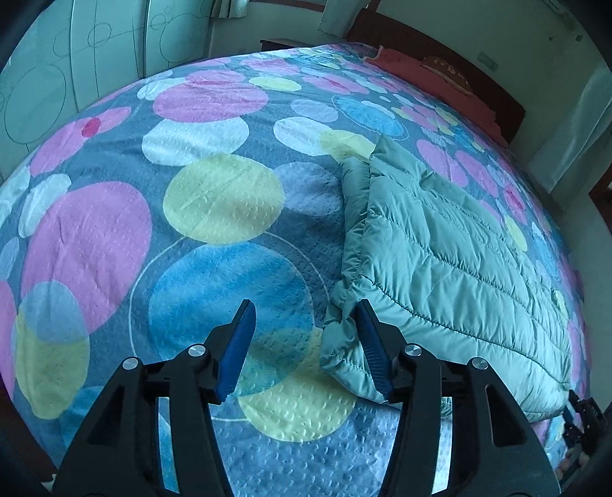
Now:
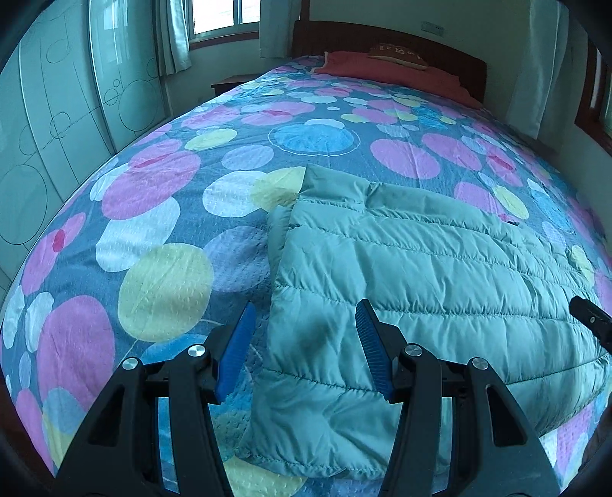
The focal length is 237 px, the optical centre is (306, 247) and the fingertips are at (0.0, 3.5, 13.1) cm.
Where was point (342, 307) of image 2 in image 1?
[416, 247]
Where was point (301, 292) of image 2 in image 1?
[392, 223]
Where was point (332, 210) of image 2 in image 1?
[402, 176]
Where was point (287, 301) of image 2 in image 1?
[383, 226]
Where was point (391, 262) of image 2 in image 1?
[448, 227]
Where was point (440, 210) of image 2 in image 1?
[473, 210]
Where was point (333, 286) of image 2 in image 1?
[411, 228]
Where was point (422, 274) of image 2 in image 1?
[467, 244]
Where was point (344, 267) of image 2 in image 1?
[418, 217]
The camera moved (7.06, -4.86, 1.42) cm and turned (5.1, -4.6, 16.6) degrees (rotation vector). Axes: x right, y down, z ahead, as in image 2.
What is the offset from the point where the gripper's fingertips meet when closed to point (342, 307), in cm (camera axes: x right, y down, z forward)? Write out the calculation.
In image 1: (416, 247)
Lens distortion: too large to triangulate
Depth ≈ 14.0 cm
Right of the camera ≈ 2.2 cm
Down from the camera ≈ 3.7 cm
From the fingertips = (right, down, depth) − fingertips = (2.2, 3.7, 14.0) − (0.0, 3.5, 13.1) = (2.2, 0.2, 0.9) cm
Is that point where the fingertips would close? maybe
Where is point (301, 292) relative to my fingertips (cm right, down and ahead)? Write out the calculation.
In image 1: (392, 223)
Lens distortion: small
With the camera's turn undone = (392, 223) rotated by (-5.1, 4.6, -16.6) degrees = (405, 217)
Disparity in x = 405 − 301 = 104 px
Pixels from centre = 405 − 306 = 99 px
Depth = (focal length × move right − pixels from centre × move ahead) ÷ disparity = (237 × 7.06 − 99 × 1.42) ÷ 104 = (1673.22 − 140.58) ÷ 104 = 1532.64 ÷ 104 = 14.7 cm
Right of the camera = (x − centre x) × depth ÷ focal length = (301 − 306) × 14.7 ÷ 237 = -0.3 cm
Down from the camera = (y − centre y) × depth ÷ focal length = (292 − 247) × 14.7 ÷ 237 = 2.8 cm
From the fingertips = (right, down, depth) − fingertips = (-0.3, 2.8, 14.7) − (0.0, 3.5, 13.1) = (-0.3, -0.7, 1.6) cm
Is that point where the fingertips would close? no
